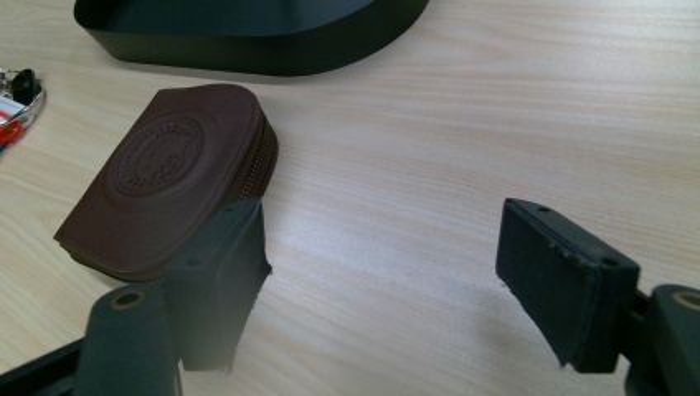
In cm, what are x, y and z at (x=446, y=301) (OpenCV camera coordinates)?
(3.6, 3.9, 13.5)

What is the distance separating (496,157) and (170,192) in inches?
5.70

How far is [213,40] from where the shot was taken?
216mm

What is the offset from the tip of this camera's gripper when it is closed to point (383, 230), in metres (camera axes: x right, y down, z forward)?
(0.006, 0.008, 0.043)

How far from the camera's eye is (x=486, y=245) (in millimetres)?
141

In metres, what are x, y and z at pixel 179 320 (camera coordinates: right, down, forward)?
(-0.032, 0.023, 0.067)

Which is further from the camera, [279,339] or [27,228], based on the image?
[27,228]

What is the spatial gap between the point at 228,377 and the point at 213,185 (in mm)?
78

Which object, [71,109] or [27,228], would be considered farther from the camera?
[71,109]

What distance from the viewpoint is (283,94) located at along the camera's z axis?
8.44 inches

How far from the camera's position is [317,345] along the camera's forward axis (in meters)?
0.14

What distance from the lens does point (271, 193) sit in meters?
0.18

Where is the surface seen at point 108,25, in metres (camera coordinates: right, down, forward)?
(-0.216, -0.154, 0.318)

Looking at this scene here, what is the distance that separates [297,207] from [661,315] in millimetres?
138

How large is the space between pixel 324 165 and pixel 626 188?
128mm

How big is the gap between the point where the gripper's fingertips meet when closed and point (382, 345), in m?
0.05

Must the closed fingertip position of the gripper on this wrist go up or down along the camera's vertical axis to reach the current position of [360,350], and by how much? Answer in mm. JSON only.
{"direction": "down", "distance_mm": 50}

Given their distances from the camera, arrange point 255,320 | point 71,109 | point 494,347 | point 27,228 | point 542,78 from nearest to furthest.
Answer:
1. point 494,347
2. point 255,320
3. point 542,78
4. point 27,228
5. point 71,109

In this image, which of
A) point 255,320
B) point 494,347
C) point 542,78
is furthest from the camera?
point 542,78

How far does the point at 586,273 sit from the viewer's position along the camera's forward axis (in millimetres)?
65

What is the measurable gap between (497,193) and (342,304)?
0.259 ft

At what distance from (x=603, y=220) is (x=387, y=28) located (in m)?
0.15

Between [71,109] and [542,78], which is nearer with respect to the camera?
[542,78]

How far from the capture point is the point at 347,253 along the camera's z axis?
154 millimetres

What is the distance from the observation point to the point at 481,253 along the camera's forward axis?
5.52 inches

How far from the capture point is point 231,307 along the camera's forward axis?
75 millimetres

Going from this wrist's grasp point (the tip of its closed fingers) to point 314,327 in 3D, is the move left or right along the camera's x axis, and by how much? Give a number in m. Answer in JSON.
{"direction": "left", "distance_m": 0.023}
